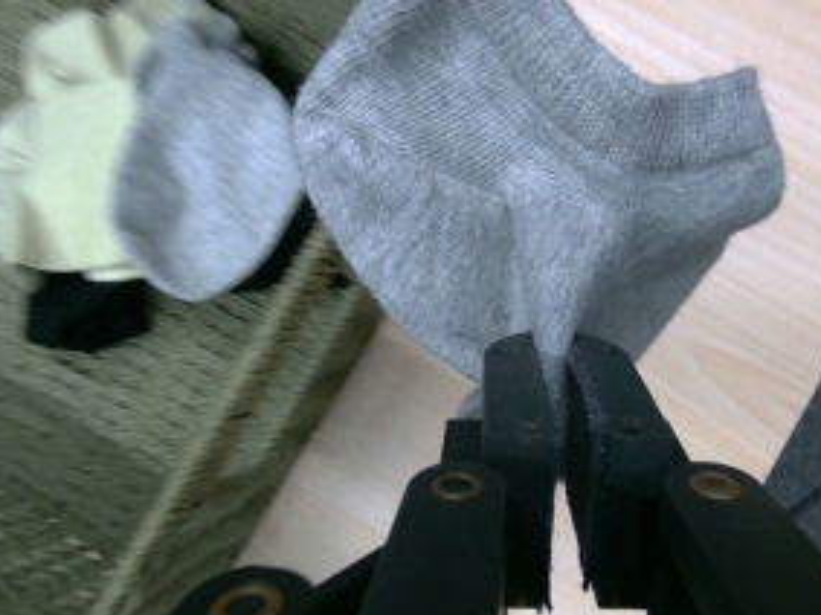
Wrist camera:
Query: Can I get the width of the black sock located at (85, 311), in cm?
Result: 3.0 centimetres.
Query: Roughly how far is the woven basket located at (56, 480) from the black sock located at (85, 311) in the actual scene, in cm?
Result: 9.3 centimetres.
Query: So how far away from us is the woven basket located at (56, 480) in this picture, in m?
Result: 0.296 metres.
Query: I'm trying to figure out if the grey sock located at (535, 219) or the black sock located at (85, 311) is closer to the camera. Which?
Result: The grey sock.
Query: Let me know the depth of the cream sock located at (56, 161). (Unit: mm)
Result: 265 millimetres.
